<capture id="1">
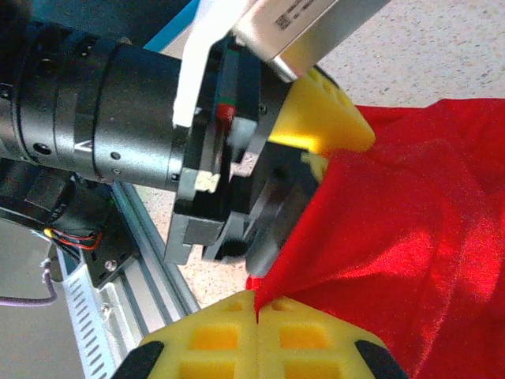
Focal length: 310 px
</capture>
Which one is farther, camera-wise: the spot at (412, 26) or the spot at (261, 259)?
the spot at (412, 26)
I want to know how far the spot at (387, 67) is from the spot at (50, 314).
0.506 metres
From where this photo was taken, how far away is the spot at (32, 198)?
0.302 metres
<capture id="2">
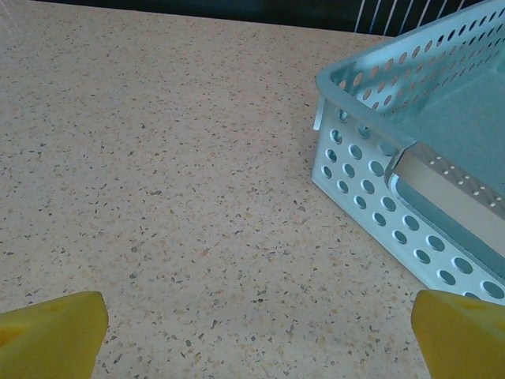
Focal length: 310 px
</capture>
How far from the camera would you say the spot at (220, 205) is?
0.210 metres
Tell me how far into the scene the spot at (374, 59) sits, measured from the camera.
0.181 metres
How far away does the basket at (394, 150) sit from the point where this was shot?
0.141 metres
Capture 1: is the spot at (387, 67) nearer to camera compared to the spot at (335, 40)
no
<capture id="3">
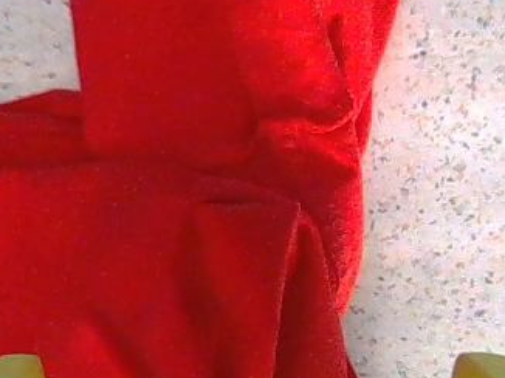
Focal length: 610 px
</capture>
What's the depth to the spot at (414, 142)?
0.238 metres
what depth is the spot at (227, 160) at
0.186 metres
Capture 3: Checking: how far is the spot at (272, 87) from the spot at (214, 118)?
0.021 metres
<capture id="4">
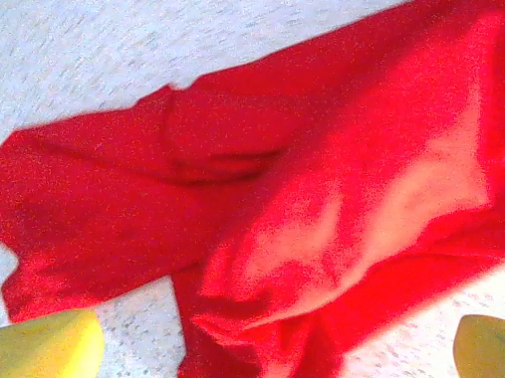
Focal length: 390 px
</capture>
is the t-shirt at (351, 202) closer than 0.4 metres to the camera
yes
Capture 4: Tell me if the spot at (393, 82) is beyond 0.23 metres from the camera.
no
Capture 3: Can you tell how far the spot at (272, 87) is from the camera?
0.191 metres
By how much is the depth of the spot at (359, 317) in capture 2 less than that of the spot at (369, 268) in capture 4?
0.046 metres
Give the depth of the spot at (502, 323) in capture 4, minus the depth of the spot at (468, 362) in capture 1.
-0.105 metres
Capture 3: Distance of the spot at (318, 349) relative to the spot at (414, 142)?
0.097 metres
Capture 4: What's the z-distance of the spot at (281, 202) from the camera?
0.178 metres
